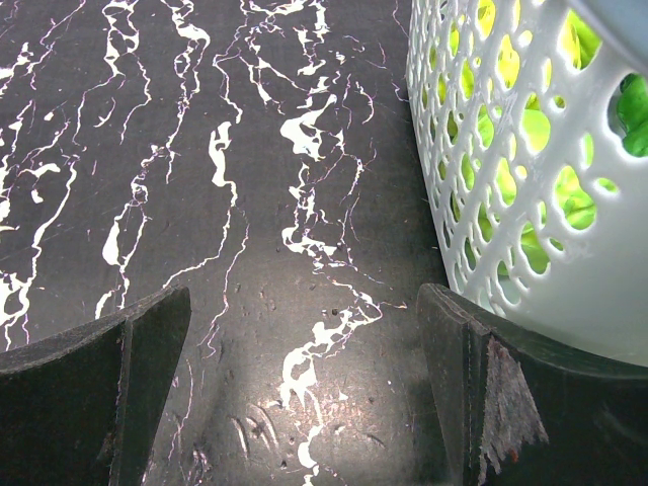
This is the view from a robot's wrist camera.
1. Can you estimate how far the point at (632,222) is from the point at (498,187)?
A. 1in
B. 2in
B
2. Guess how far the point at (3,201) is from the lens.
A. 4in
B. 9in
B
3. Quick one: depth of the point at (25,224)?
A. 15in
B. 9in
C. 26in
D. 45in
B
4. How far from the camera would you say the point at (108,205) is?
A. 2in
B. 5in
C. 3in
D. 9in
D
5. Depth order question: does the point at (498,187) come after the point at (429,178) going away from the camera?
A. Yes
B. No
B
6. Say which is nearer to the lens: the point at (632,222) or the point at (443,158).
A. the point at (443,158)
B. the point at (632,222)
B
